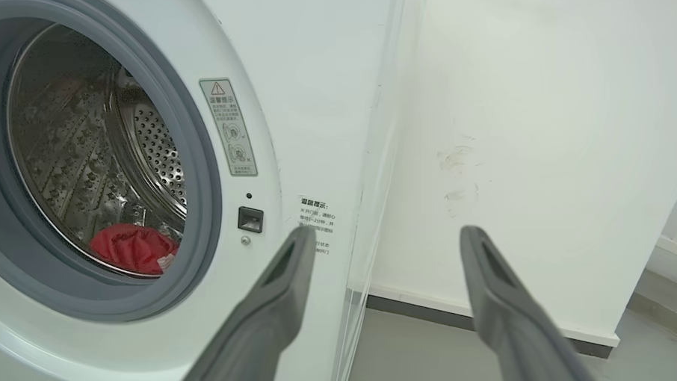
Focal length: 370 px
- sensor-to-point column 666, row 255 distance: 1273 mm
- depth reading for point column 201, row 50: 316 mm
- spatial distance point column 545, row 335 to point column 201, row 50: 322 mm
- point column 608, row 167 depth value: 807 mm
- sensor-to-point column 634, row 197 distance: 808 mm
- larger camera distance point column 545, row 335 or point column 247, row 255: point column 247, row 255
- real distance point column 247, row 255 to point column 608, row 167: 859 mm
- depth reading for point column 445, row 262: 974 mm
